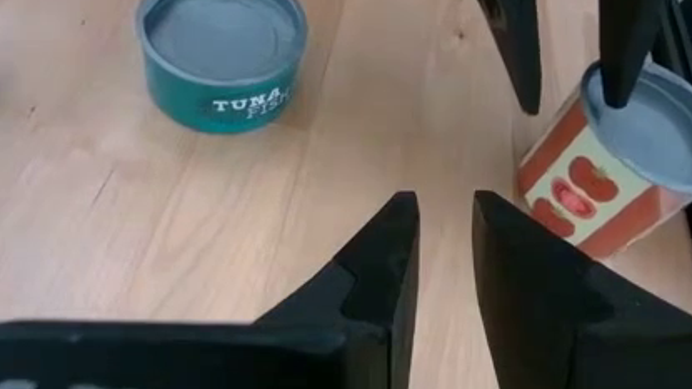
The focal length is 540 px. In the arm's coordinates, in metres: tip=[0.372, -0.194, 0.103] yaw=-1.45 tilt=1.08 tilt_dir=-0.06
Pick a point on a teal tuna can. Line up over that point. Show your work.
Teal tuna can: at (222, 29)
Spot straight below the gripper: (328, 356)
Error right in the picture ≈ -0.060 m
Error up in the picture ≈ 0.112 m
Picture right, in the arm's axes = (cos(yaw), sin(yaw)) = (cos(-1.45), sin(-1.45)) = (0.121, -0.993)
Picture up, in the arm's axes = (-sin(yaw), cos(yaw)) = (0.993, 0.121)
Move = error right × picture right + error up × picture up = -0.060 × (0.121, -0.993) + 0.112 × (0.993, 0.121) = (0.104, 0.073) m
Goal = tip + move = (0.372, -0.194) + (0.104, 0.073) = (0.476, -0.121) m
Length of the move = √(0.104² + 0.073²) = 0.127 m
Lined up before the move (within 0.02 m)? 0.127 ≥ 0.02, so no
